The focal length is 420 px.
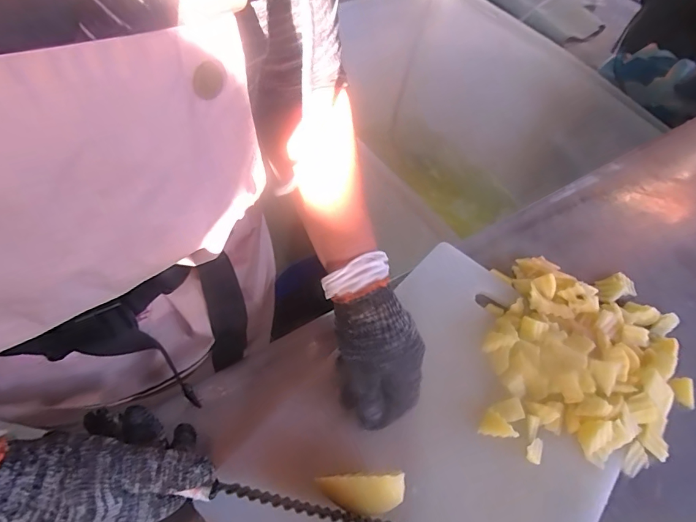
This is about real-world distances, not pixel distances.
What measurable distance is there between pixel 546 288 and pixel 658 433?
0.159 meters

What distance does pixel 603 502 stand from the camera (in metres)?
0.348

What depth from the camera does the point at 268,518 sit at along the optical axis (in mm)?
329

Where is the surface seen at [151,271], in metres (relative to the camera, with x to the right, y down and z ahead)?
(-0.098, 0.005, 0.213)

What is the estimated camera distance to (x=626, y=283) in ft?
1.552

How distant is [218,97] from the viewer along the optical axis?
0.194 meters

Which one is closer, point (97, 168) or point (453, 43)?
point (97, 168)

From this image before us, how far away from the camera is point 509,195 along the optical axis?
128.0 cm

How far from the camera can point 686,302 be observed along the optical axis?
1.548 feet

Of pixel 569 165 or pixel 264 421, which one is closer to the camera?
pixel 264 421

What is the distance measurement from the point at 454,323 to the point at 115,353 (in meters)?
0.308

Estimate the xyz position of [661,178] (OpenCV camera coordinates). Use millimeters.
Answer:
(452, -120, 594)

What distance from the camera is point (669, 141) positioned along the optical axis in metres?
0.660

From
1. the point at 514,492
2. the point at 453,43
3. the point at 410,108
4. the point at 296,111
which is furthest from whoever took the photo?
the point at 410,108

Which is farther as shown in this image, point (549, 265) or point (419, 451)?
point (549, 265)

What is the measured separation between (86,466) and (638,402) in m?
0.441

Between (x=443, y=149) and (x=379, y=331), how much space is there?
118.0 centimetres

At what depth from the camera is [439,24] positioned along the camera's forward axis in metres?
1.279

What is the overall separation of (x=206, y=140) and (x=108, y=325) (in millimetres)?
156

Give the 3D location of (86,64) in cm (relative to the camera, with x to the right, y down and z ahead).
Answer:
(-9.4, -7.1, 15.2)

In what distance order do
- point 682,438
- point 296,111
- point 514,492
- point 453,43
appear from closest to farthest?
point 296,111
point 514,492
point 682,438
point 453,43

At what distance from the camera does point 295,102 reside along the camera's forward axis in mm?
300

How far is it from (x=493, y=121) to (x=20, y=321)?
131.6 cm
